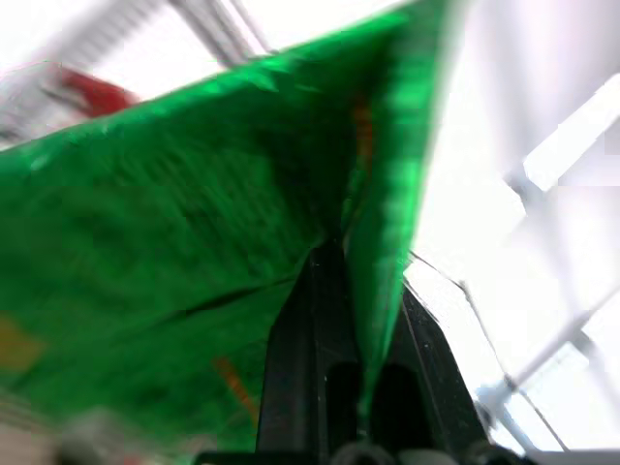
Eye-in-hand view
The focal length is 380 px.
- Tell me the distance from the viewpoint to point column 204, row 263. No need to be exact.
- 10 cm.
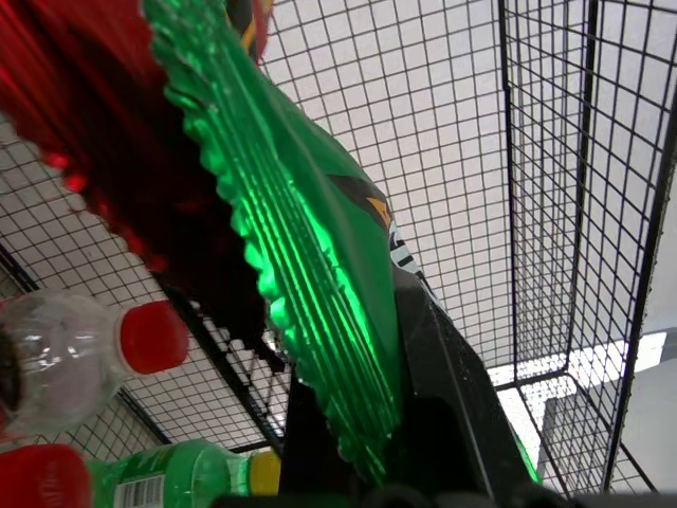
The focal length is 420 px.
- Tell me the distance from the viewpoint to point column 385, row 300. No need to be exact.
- 6 cm.
